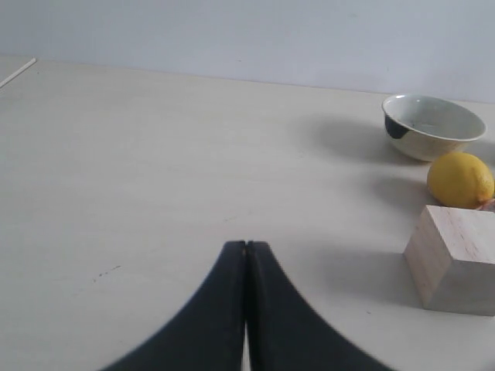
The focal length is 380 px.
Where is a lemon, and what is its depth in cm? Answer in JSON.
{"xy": [460, 180], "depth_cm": 38.4}
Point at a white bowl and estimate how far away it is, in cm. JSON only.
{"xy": [433, 126], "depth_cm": 53.7}
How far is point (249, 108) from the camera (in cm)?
59.2
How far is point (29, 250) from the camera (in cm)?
33.7
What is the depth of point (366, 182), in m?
0.449
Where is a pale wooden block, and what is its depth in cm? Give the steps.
Position in the image: (456, 259)
Opposite edges: (449, 208), (449, 311)
Size in the image = 311 − 208 = 103 px
Real size ≈ 8.1 cm
Depth = focal length × real size / size in the image = 380 × 8.1 / 103 = 29.9 cm
